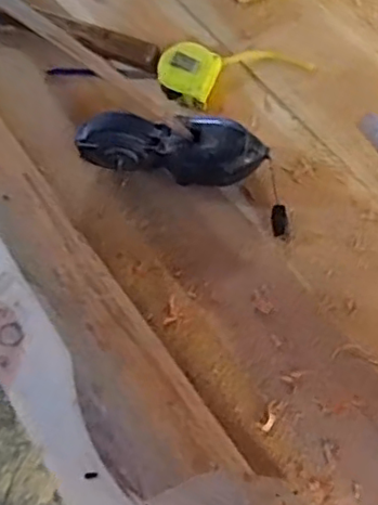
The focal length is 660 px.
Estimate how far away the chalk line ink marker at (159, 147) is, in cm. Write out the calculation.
Edge pixels: (75, 144), (268, 154)
Real span parallel to the image plane ≈ 20.4 cm
Span in the image = √((268 - 75)² + (154 - 144)²) = 193 px
Depth = focal length × real span / span in the image = 660 × 20.4 / 193 = 69.8 cm
